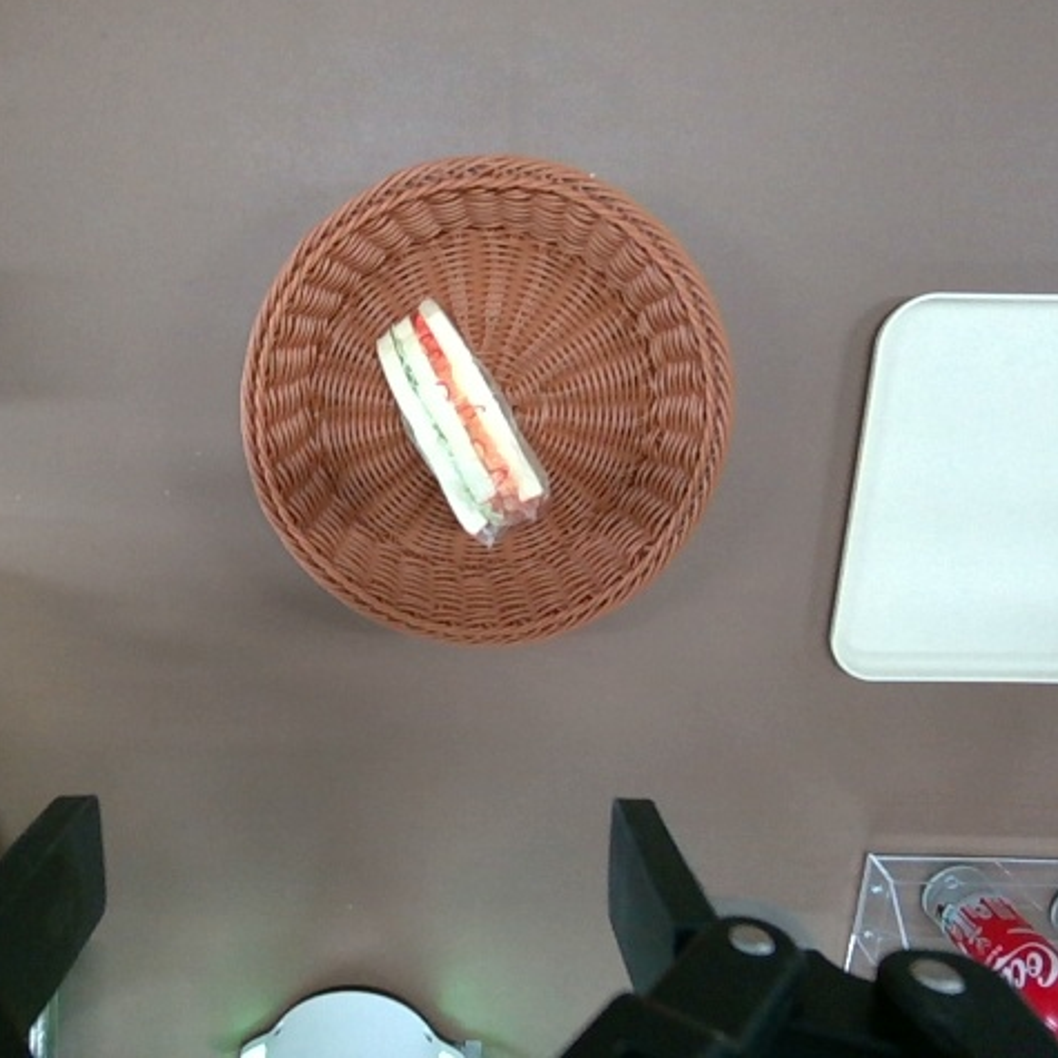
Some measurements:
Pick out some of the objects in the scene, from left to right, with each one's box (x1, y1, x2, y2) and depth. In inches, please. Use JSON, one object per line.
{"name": "brown wicker basket", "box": [243, 156, 731, 644], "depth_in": 21.5}
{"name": "plastic-wrapped bread", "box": [379, 298, 548, 546], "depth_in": 19.1}

